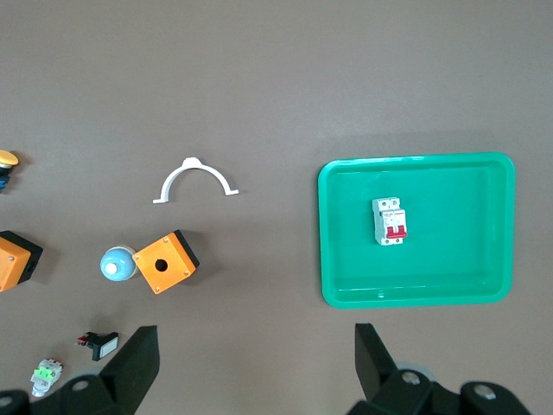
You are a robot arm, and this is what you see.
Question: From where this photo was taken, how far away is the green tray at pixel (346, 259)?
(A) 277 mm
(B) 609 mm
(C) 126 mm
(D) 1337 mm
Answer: B

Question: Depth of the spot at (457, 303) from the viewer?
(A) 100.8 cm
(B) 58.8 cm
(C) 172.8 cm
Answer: B

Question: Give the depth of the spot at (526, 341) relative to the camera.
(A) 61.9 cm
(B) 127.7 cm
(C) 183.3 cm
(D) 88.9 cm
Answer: A

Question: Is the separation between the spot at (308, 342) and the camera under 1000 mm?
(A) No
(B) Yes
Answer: B

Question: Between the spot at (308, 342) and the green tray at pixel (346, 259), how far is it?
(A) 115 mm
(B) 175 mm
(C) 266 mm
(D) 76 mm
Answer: B

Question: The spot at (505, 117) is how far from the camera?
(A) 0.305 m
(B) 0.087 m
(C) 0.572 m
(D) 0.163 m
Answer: C

